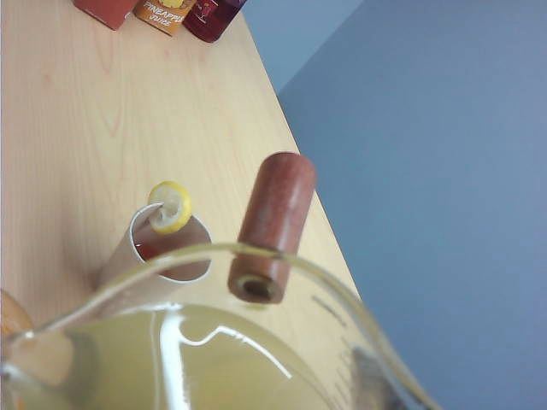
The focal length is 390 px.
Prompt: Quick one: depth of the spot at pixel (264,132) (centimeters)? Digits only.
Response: 72.4

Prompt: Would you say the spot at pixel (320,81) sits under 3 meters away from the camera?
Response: Yep

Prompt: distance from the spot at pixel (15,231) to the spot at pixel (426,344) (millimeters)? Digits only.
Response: 1578

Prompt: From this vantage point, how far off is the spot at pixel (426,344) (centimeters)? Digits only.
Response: 156.8

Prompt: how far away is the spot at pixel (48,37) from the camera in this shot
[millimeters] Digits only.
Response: 488

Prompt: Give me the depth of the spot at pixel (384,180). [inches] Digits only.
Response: 72.4

